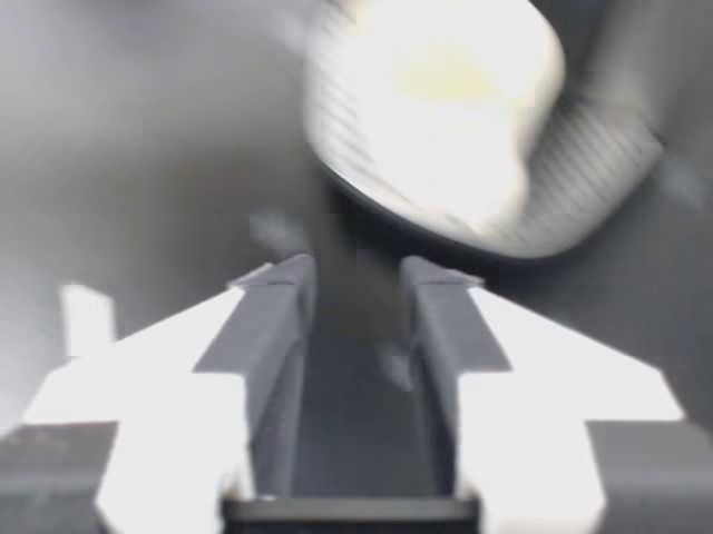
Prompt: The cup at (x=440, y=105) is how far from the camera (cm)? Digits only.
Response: 40.8

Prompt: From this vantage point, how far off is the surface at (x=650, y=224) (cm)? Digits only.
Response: 40.6

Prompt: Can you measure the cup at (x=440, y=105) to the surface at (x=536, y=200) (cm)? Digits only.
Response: 8.1

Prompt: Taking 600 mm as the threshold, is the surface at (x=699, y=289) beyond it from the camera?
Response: no

